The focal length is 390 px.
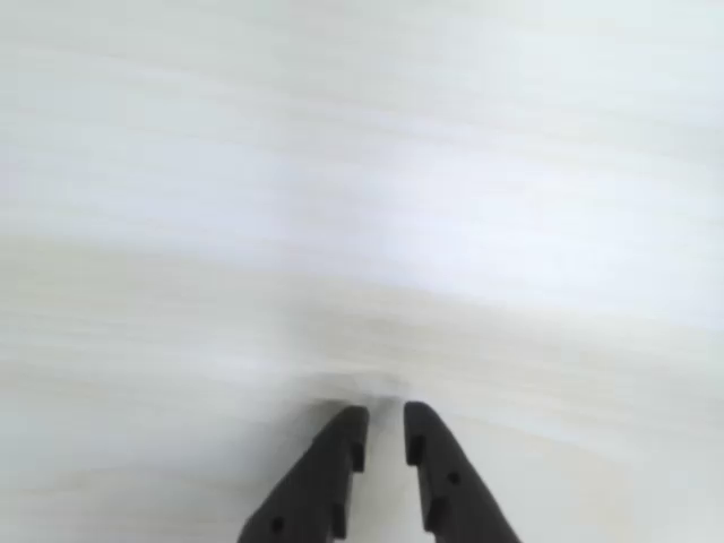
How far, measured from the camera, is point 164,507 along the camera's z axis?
0.386 feet

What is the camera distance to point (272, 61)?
0.118 m

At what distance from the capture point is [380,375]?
11.9 cm

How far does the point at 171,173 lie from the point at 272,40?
0.050 m

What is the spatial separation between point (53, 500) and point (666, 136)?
0.715 ft

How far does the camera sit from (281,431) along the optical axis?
4.66 inches

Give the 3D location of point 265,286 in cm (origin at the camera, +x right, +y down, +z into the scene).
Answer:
(-2.0, -0.3, 11.8)

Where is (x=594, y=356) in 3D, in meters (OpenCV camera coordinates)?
(0.081, 0.018, 0.120)

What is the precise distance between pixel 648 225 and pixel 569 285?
0.102ft

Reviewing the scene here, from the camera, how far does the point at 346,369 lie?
0.390 ft

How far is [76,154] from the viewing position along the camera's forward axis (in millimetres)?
117

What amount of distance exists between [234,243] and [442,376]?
0.075 meters

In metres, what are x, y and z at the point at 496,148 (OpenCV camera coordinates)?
(0.050, -0.045, 0.120)

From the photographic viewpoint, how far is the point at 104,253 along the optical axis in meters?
0.117

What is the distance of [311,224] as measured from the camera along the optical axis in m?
0.118

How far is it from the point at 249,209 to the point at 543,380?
0.103 m

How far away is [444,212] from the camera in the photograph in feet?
0.392

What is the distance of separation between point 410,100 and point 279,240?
58 millimetres
